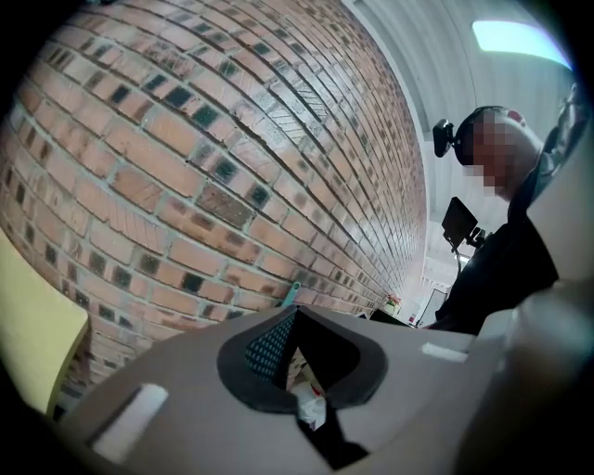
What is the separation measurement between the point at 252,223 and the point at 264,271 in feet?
0.435

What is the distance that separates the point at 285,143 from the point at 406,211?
106.0 centimetres

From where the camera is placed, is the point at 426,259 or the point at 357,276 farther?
the point at 426,259

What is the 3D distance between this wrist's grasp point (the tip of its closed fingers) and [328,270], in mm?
417

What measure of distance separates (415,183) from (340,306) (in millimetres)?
1176

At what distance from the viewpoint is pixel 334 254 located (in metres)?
0.503

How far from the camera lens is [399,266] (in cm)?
117.5

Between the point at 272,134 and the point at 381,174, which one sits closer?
the point at 272,134

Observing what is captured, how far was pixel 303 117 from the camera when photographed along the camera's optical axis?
30.2 centimetres

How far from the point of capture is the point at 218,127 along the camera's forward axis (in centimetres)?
21.4

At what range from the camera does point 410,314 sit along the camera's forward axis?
4.667ft

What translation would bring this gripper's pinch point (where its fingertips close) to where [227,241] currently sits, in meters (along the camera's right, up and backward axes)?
(-0.158, 0.042, -0.177)

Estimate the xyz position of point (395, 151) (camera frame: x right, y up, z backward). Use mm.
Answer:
(562, 483, -626)

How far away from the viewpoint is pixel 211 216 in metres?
0.256

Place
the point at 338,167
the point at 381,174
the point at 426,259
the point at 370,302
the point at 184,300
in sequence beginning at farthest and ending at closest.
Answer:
the point at 426,259 > the point at 370,302 > the point at 381,174 > the point at 338,167 > the point at 184,300

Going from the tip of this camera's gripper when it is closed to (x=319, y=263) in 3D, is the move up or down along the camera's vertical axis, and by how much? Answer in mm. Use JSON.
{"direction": "down", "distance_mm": 37}

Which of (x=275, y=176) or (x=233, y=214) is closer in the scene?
(x=233, y=214)

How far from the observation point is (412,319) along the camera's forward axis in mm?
1356

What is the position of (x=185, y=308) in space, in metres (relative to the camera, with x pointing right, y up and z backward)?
(-0.263, -0.170, -0.257)

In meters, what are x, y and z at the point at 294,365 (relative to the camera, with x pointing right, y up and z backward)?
(-0.012, -0.682, -0.587)

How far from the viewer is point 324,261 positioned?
48.1 cm

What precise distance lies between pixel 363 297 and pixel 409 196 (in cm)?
84.8

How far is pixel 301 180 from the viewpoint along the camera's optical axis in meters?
0.350

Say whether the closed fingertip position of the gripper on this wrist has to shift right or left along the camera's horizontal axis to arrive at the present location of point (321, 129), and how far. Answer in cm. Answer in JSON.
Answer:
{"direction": "right", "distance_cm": 6.3}

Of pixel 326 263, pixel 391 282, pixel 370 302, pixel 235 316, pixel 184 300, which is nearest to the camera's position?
pixel 184 300

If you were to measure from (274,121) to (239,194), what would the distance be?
0.630ft

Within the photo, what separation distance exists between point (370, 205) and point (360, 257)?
0.246 m
